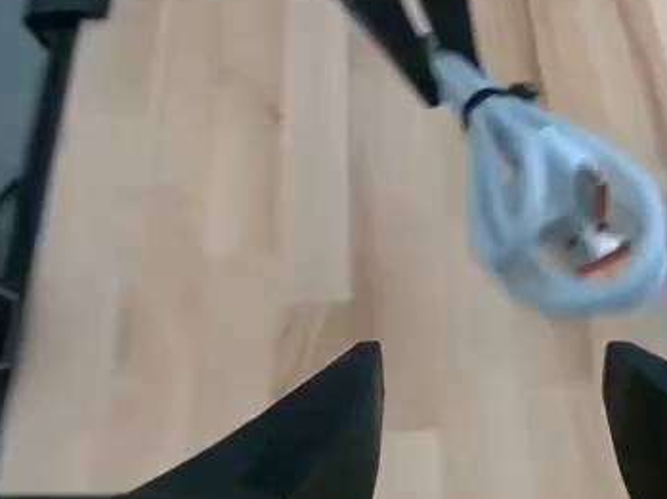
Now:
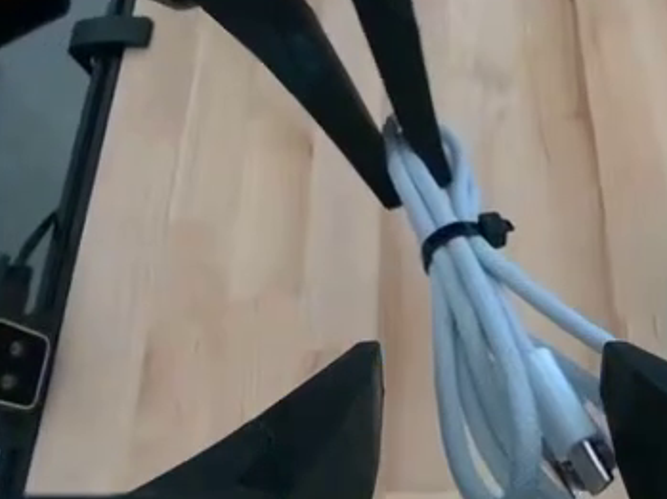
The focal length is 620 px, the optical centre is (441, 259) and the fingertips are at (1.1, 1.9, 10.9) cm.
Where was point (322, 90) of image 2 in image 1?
out of view
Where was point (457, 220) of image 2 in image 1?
[489, 89]
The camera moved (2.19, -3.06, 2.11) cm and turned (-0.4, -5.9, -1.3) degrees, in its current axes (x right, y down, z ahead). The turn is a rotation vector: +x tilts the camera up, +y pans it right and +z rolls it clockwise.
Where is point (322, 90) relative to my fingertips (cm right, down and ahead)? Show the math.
Match in image 1: out of view, so can't triangulate
Depth: about 13.0 cm
Right of the camera = (x - centre x) * depth / focal length = (322 - 441) * 13.0 / 620 = -2.5 cm
Down from the camera = (y - centre y) * depth / focal length = (90 - 259) * 13.0 / 620 = -3.5 cm
From the fingertips = (right, down, depth) - fingertips = (-2.5, -3.5, 13.0) - (1.1, 1.9, 10.9) = (-3.6, -5.4, 2.1) cm
Would closing now pinch that exact spot? no
